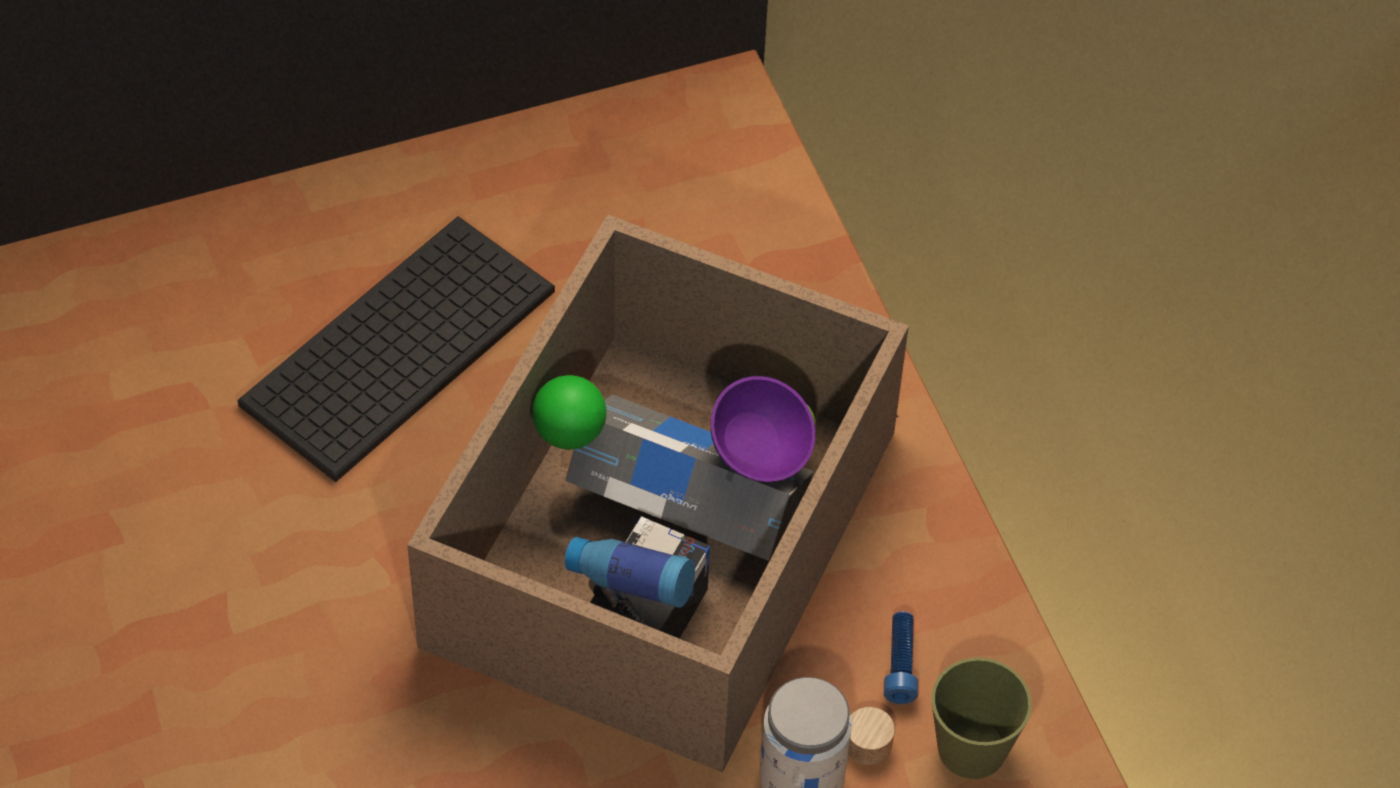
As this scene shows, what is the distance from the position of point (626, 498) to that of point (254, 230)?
511 millimetres

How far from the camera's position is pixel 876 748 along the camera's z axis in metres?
2.63

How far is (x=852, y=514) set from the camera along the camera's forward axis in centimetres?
279.9

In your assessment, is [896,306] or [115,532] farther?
[896,306]

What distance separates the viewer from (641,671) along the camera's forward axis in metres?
2.56

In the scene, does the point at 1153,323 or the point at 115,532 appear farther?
the point at 1153,323

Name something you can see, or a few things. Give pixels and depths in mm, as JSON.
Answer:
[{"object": "bolt", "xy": [901, 662], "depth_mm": 2684}, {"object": "bottle", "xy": [633, 569], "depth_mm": 2580}]

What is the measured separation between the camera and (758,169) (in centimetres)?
304.2

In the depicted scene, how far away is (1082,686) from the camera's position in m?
3.46

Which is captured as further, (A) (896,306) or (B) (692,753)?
(A) (896,306)

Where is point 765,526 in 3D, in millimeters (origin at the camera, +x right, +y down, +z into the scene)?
(59, 119, 2707)

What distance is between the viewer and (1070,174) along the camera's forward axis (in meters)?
3.90

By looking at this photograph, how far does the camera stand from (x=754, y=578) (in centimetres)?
275.6

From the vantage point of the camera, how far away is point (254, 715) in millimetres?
2663

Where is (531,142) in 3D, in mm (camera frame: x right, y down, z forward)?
(-171, -255, 3056)

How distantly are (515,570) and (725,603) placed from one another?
7.65 inches

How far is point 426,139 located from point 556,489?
1.474ft

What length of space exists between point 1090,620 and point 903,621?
848 millimetres
